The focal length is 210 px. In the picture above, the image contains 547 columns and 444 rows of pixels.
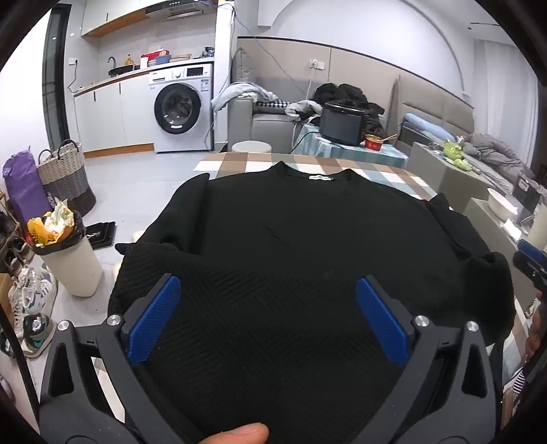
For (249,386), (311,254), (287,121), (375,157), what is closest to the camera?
(249,386)

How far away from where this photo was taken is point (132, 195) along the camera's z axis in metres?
1.221

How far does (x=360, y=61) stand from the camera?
1803mm

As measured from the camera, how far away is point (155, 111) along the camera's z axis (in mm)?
1557

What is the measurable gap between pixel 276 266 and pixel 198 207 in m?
0.176

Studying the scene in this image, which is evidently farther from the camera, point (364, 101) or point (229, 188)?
point (364, 101)

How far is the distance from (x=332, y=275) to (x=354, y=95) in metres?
2.093

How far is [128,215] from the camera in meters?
1.051

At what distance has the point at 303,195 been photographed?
42.8 cm

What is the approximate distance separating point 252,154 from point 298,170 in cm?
16.8

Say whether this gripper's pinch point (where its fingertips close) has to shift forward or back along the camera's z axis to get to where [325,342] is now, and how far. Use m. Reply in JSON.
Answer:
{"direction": "forward", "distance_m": 0.049}

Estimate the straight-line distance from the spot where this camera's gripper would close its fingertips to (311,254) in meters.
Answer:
0.183

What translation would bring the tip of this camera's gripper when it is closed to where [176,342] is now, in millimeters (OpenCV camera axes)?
(-87, 88, 36)

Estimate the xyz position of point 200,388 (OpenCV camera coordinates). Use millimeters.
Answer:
(-60, 155, 137)

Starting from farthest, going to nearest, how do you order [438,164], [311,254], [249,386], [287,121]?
[287,121]
[438,164]
[311,254]
[249,386]

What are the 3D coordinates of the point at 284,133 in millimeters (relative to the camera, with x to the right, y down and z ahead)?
(144, -661, 1594)

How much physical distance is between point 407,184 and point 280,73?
2003 mm

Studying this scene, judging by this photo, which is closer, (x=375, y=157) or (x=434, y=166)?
(x=434, y=166)

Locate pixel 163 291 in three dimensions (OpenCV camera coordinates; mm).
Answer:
(-53, 39, 95)

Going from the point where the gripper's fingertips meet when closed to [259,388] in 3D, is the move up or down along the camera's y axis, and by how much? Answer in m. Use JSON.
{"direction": "down", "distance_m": 0.124}

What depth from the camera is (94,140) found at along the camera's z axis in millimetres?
1679

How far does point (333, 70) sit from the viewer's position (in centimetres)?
190.3

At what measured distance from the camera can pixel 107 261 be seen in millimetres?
763

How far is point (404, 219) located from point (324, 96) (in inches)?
75.03

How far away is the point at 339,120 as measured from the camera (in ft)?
3.404

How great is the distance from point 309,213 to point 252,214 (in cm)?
10.2

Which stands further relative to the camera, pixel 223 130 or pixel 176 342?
pixel 223 130
